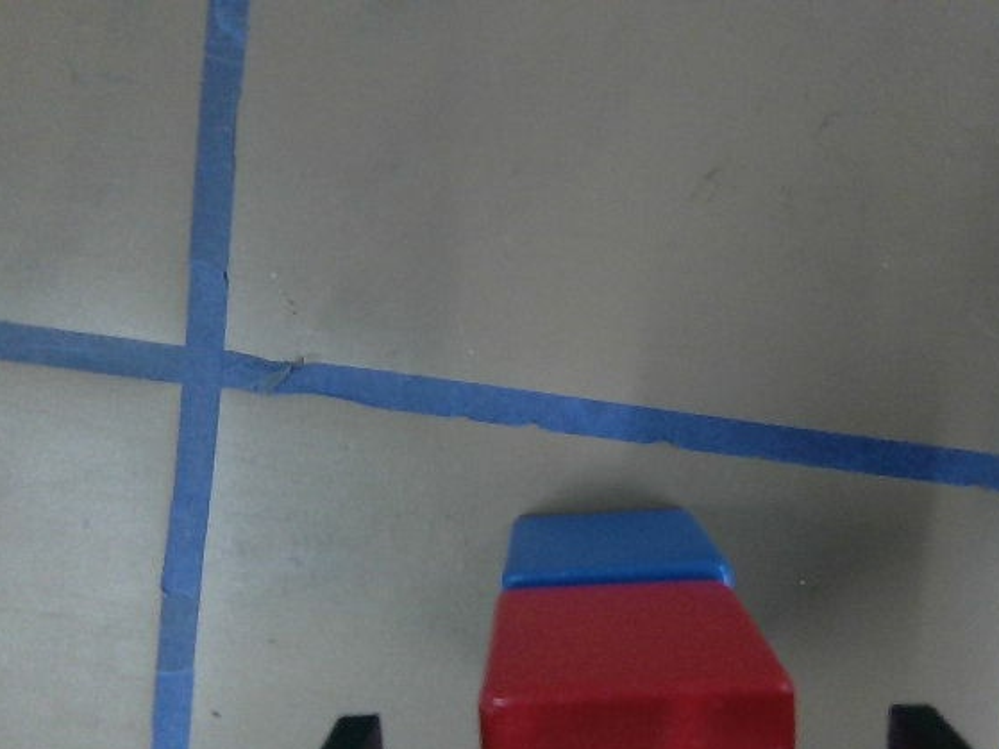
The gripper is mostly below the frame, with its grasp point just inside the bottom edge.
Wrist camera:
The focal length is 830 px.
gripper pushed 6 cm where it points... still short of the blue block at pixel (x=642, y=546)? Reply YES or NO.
NO

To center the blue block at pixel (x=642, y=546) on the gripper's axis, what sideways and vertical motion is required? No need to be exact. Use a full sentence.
Pointing the fingers straight at the blue block at pixel (x=642, y=546) calls for a shift of 1 cm to the right and 3 cm up.

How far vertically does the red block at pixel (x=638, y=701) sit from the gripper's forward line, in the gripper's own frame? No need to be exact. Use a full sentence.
In the gripper frame, the vertical correction needed to align with the red block at pixel (x=638, y=701) is 2 cm up.

